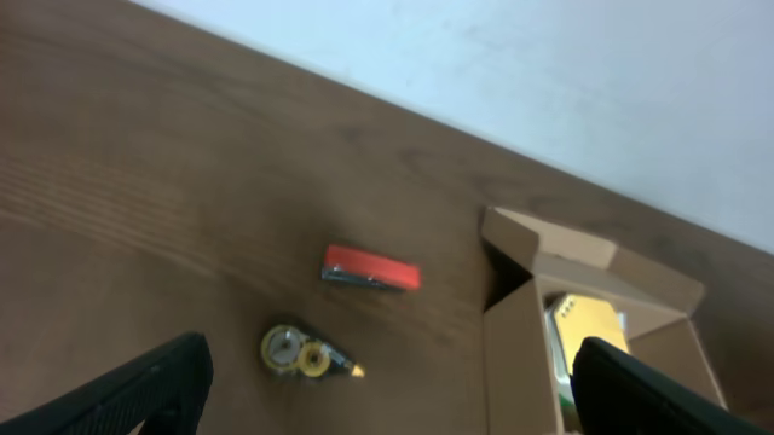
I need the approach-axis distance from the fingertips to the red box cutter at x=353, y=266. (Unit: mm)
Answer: 255 mm
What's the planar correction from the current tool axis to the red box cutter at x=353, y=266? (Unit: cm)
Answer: left: 3.6 cm, down: 14.0 cm
